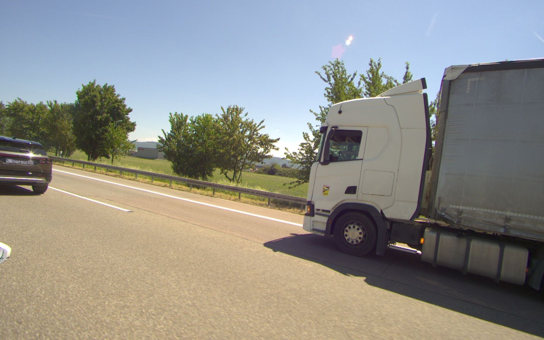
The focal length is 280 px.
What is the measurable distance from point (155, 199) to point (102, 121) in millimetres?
27058

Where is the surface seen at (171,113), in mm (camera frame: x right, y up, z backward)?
(-9739, 5920, -26795)

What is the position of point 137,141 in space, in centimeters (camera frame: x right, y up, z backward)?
(-1662, 427, -3422)

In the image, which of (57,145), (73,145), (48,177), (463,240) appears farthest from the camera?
(57,145)

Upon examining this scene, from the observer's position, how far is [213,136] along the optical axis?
24.7m

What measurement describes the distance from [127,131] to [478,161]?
38824 millimetres

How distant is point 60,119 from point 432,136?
4636 cm

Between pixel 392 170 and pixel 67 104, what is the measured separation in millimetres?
49830

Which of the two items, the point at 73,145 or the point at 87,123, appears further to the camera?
the point at 73,145

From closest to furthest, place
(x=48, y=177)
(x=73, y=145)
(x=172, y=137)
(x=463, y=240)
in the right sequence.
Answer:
1. (x=463, y=240)
2. (x=48, y=177)
3. (x=172, y=137)
4. (x=73, y=145)

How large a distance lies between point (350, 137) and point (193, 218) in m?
5.05

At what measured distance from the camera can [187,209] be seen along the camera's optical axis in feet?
32.8

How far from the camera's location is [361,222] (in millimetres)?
6255

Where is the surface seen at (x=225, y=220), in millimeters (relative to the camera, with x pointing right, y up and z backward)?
(-1526, -1307, -8910)

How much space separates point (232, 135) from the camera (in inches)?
848

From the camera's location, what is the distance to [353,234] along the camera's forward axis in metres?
6.53

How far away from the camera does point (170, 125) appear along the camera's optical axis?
25.9 meters

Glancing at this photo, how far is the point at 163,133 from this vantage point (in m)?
26.2

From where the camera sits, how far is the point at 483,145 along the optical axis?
5.25 m

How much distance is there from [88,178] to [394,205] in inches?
712

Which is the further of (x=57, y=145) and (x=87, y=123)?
(x=57, y=145)

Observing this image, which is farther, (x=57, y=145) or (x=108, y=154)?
(x=57, y=145)

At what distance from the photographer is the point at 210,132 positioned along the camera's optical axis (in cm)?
2430
